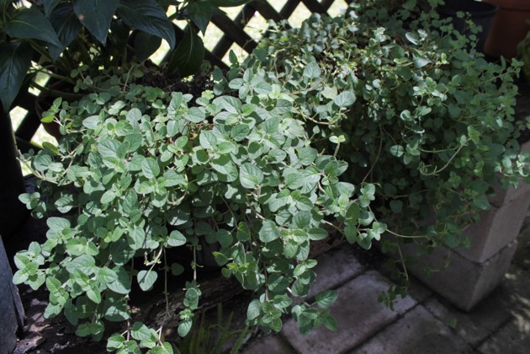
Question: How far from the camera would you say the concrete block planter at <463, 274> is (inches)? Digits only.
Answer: 73.3

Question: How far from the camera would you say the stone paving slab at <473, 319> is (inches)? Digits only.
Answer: 73.9

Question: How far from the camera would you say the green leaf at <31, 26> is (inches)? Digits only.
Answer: 51.8

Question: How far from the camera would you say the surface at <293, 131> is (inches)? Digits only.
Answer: 52.9

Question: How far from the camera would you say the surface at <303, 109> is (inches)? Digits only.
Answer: 56.3

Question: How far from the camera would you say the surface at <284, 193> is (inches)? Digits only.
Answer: 49.9

